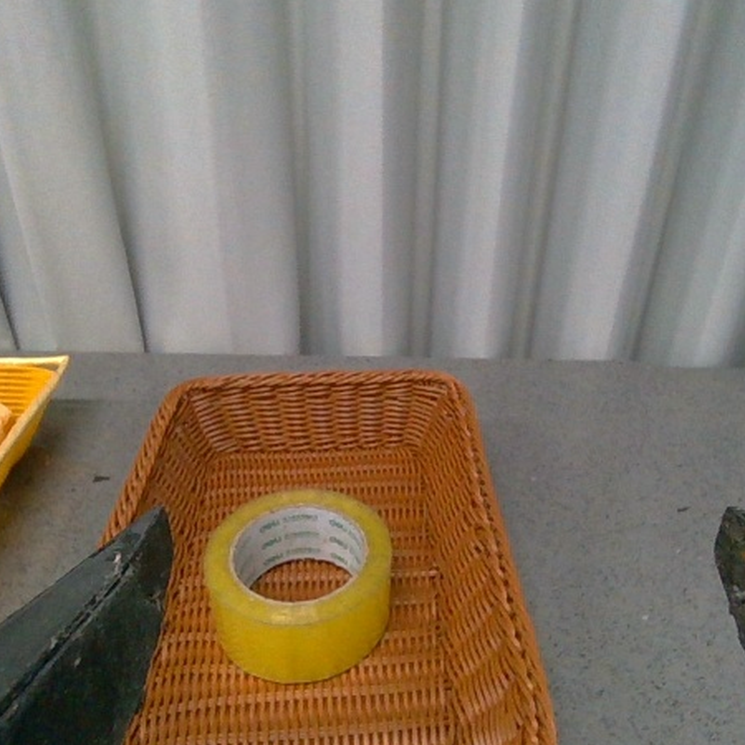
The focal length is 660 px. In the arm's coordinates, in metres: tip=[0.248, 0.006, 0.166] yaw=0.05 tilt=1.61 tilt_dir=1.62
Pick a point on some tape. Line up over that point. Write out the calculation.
Tape: at (298, 608)
Where the gripper would land: below the image
Gap right in the image ≈ -0.053 m
Gap up in the image ≈ 0.170 m
Image right, in the arm's axes = (cos(yaw), sin(yaw)) = (cos(0.05), sin(0.05)) = (0.999, 0.050)
Image up, in the arm's axes = (-sin(yaw), cos(yaw)) = (-0.050, 0.999)
Move = gap right × image right + gap up × image up = -0.053 × (0.999, 0.050) + 0.170 × (-0.050, 0.999) = (-0.061, 0.167) m
Target = tip + move = (0.248, 0.006) + (-0.061, 0.167) = (0.187, 0.173) m
Distance to move = √((-0.061)² + 0.167²) = 0.178 m
Lined up already (within 0.02 m)? 0.178 ≥ 0.02, so no
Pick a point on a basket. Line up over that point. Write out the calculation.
Basket: at (462, 517)
Where the gripper would land: below the image
Gap right in the image ≈ 0.043 m
Gap up in the image ≈ 0.259 m
Image right, in the arm's axes = (cos(yaw), sin(yaw)) = (cos(0.05), sin(0.05)) = (0.999, 0.050)
Image up, in the arm's axes = (-sin(yaw), cos(yaw)) = (-0.050, 0.999)
Move = gap right × image right + gap up × image up = 0.043 × (0.999, 0.050) + 0.259 × (-0.050, 0.999) = (0.030, 0.261) m
Target = tip + move = (0.248, 0.006) + (0.030, 0.261) = (0.278, 0.267) m
Distance to move = √(0.030² + 0.261²) = 0.263 m
Lined up already (within 0.02 m)? 0.263 ≥ 0.02, so no
